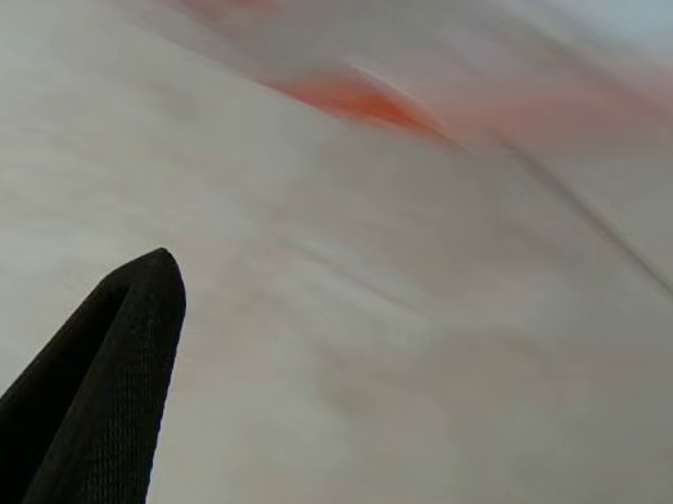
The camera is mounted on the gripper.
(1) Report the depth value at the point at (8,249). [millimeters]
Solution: About 369 mm
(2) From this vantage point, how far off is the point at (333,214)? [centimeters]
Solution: About 34.4 cm
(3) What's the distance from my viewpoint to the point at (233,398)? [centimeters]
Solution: About 37.4 cm
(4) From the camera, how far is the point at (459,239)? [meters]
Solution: About 0.336 m
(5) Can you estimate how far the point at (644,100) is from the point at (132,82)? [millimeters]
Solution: About 199 mm
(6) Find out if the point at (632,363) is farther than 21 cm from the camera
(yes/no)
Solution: Yes
